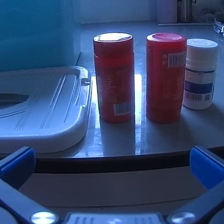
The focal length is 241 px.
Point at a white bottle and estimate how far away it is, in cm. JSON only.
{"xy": [201, 73], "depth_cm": 30.0}
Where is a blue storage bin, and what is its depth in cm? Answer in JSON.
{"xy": [14, 30], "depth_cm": 41.7}
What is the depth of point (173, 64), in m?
0.266
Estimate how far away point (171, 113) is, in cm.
29.5
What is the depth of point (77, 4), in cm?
48.3
